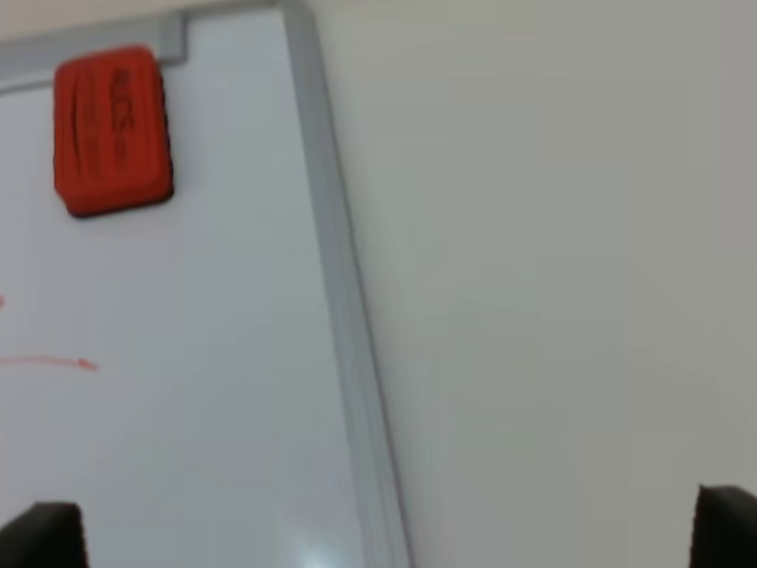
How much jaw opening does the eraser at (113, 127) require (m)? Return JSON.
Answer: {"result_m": 0.06}
